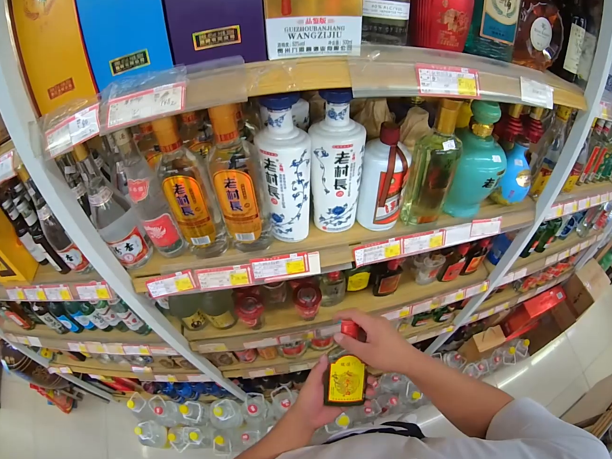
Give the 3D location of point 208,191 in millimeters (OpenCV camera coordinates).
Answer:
(-143, -56, 407)

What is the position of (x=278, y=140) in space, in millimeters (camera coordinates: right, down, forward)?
(-35, -114, 357)

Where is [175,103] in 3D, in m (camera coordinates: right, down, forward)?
(-0.125, -0.120, 0.238)

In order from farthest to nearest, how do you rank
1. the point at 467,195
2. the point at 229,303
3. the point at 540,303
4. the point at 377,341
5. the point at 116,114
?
the point at 540,303, the point at 229,303, the point at 467,195, the point at 377,341, the point at 116,114

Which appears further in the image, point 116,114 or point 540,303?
point 540,303

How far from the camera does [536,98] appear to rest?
296mm

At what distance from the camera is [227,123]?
324 mm

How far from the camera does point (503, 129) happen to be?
1.705ft

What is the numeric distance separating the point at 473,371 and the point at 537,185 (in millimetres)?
1149

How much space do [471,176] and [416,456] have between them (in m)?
0.452

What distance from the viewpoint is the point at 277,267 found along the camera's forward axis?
1.538ft

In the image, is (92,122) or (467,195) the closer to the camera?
(92,122)

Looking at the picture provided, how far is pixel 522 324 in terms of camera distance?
4.135 ft

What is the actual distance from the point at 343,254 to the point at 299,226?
0.089m

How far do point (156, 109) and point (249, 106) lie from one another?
0.210 meters

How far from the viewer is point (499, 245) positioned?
0.752 meters

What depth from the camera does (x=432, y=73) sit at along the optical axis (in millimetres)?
270

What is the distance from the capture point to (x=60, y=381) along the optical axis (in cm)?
100.3

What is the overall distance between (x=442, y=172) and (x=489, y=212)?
7.72 inches

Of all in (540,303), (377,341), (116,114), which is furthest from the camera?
(540,303)

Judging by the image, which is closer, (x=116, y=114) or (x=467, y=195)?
(x=116, y=114)

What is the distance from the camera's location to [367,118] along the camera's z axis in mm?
464

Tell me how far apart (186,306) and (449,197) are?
0.621 meters
